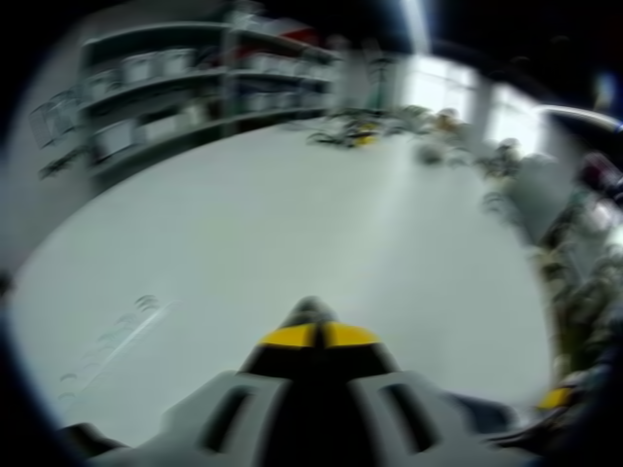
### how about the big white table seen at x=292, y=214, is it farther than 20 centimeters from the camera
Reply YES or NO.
YES

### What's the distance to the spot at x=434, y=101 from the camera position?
approximately 372.3 centimeters

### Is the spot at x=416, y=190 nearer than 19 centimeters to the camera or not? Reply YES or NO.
NO

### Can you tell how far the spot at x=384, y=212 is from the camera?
approximately 37.1 centimeters

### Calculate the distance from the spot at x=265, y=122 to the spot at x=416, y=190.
approximately 314.9 centimeters

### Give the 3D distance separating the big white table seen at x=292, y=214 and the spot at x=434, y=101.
approximately 553.1 centimeters

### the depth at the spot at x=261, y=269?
approximately 24.7 centimeters

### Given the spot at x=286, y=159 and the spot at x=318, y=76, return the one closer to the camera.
the spot at x=286, y=159

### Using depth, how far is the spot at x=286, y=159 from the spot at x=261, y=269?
approximately 41.5 centimeters

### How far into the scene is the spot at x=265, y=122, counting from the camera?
approximately 292.5 centimeters

